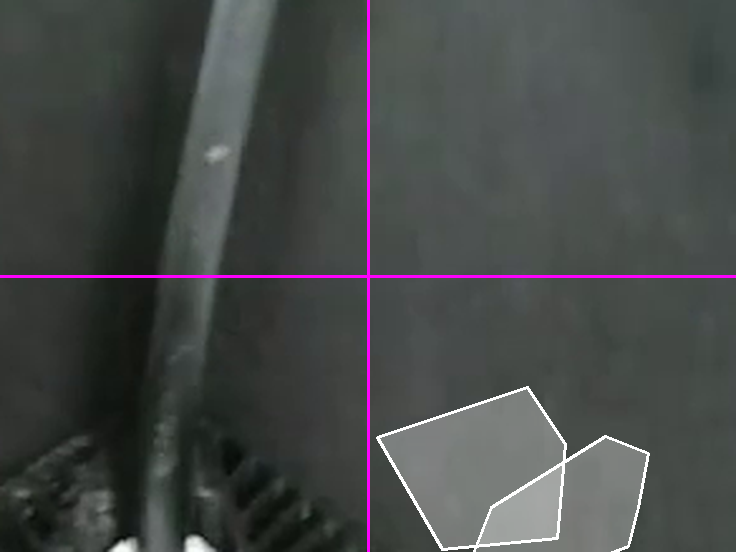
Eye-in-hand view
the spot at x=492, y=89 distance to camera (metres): 0.11
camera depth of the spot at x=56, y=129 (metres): 0.10
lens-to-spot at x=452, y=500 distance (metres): 0.12
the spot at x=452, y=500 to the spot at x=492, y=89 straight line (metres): 0.04
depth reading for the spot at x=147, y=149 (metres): 0.10
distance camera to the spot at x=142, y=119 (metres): 0.10
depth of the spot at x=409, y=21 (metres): 0.10
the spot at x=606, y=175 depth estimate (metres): 0.11
